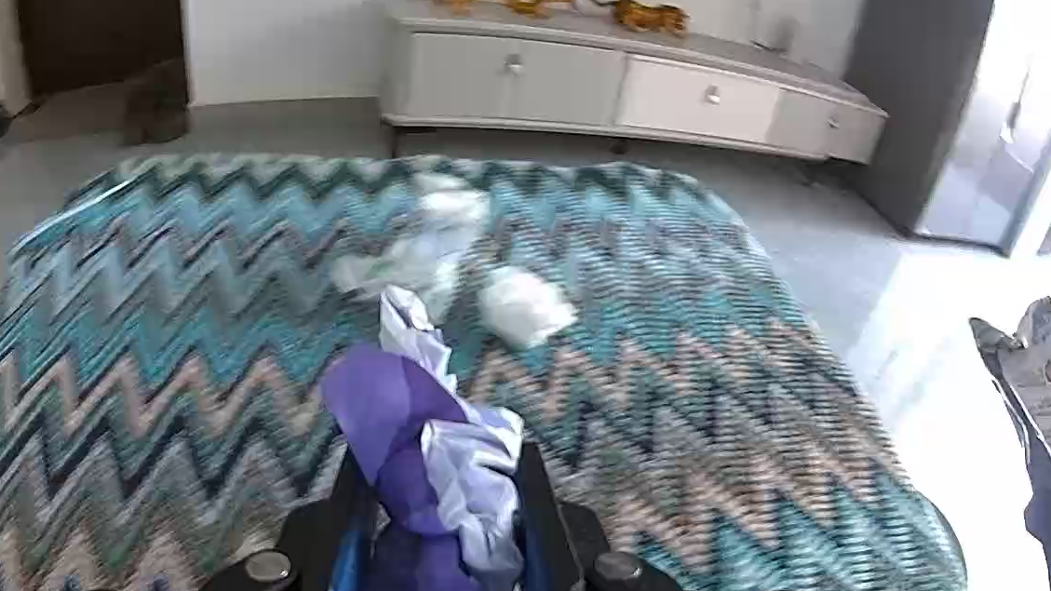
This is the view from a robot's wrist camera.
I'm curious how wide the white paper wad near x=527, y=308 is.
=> roughly 5.2 centimeters
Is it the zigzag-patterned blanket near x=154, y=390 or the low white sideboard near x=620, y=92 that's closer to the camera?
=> the zigzag-patterned blanket
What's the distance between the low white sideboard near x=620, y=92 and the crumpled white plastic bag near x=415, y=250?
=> roughly 136.3 centimeters
